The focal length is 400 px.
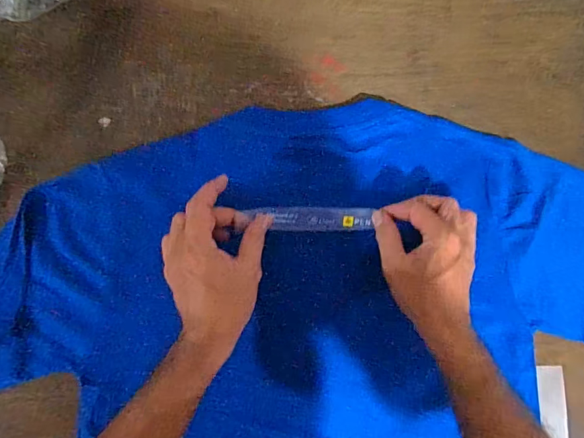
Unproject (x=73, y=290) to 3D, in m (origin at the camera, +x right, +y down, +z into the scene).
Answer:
(-0.223, 0.074, 0.421)

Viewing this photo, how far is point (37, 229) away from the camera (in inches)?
16.24

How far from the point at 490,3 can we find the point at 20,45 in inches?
20.17

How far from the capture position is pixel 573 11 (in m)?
0.467

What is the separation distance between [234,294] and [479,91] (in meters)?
0.355

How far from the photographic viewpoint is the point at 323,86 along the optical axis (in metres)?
0.447

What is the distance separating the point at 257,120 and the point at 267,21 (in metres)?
0.110

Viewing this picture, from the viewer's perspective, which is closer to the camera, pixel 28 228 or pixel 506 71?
pixel 28 228

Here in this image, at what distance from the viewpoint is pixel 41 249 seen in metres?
0.415

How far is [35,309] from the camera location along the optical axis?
0.414m

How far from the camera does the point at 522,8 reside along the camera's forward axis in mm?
466

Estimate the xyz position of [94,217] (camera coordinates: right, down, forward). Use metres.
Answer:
(-0.203, -0.002, 0.424)

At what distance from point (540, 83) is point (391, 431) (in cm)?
42.4

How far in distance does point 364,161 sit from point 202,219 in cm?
19.3

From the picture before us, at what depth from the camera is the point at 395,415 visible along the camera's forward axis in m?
0.420

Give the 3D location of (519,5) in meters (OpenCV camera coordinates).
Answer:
(0.267, -0.250, 0.466)

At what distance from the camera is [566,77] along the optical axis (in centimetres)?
46.0

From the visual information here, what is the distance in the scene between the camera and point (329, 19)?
450mm

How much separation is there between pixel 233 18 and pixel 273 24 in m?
0.044
